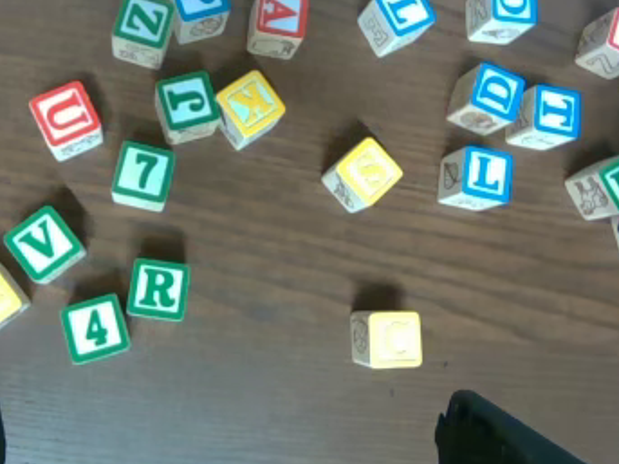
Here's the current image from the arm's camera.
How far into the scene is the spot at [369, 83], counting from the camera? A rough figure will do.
39 cm
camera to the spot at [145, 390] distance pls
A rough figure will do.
32 cm
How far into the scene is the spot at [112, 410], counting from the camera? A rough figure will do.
32 cm
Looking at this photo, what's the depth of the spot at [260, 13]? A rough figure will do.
34 cm
